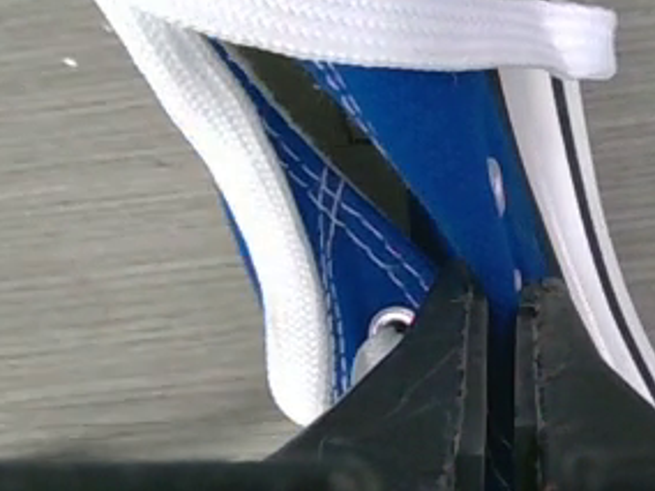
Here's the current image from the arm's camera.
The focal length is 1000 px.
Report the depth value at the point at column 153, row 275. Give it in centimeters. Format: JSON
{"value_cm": 23.9}
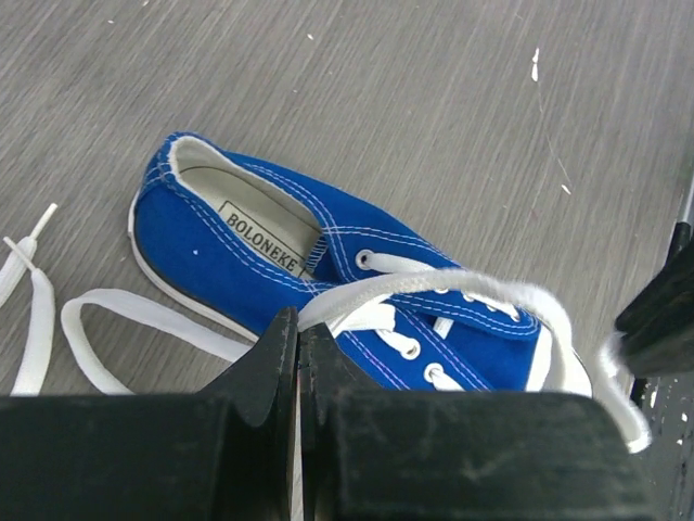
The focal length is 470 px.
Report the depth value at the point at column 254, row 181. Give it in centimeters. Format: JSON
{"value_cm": 17.7}
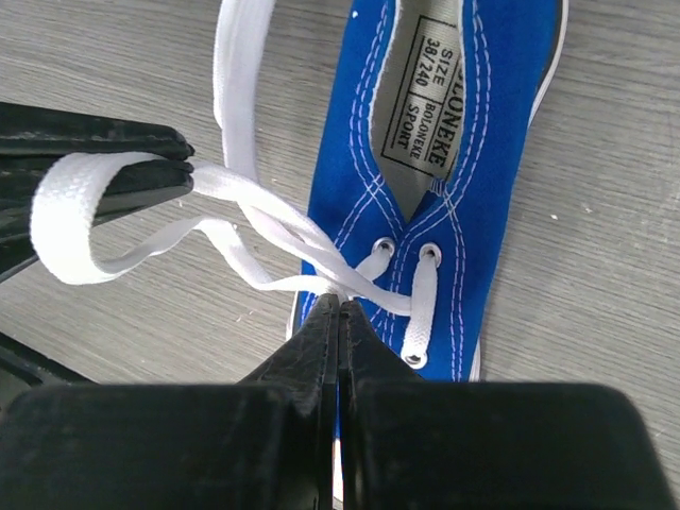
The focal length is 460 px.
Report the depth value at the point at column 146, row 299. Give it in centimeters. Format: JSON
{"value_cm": 28.7}
